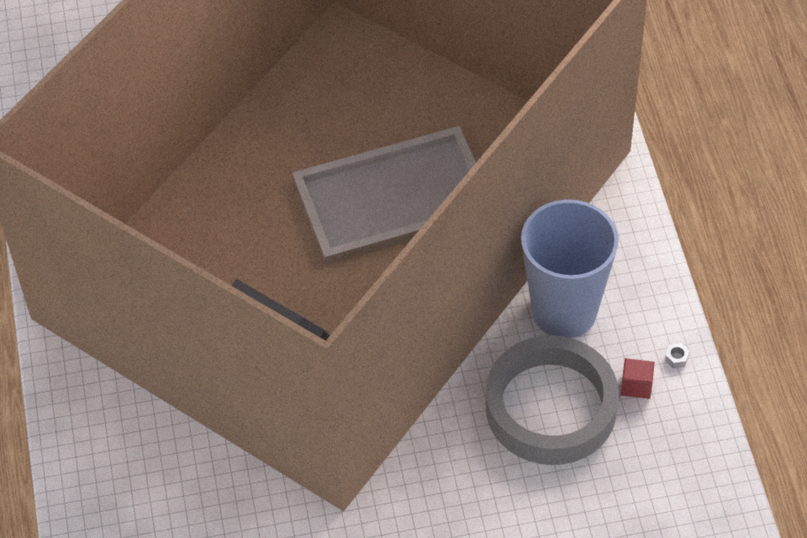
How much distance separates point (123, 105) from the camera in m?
1.560

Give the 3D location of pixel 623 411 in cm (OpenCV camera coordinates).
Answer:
(16.4, 10.7, 154.4)

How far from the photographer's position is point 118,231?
4.543 feet

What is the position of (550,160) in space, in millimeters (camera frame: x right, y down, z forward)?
(108, -80, 1521)

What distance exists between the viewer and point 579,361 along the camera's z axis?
155.2 centimetres

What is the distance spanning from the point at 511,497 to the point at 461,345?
0.404 ft

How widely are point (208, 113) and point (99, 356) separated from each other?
9.22 inches

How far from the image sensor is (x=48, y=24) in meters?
1.777

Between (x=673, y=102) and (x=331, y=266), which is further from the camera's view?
(x=673, y=102)

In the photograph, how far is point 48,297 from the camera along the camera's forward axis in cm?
154.8

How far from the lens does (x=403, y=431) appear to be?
152.9 centimetres

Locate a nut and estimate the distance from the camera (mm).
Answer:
[677, 350], 1569 mm

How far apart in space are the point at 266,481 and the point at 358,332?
0.212 metres

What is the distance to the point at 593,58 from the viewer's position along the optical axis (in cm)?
149.3

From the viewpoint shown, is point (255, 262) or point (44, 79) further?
point (255, 262)

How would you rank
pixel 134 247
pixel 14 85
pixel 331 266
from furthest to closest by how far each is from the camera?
pixel 14 85 > pixel 331 266 > pixel 134 247

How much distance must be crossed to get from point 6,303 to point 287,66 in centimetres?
80.7

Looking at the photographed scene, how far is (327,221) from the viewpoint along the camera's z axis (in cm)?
164.3
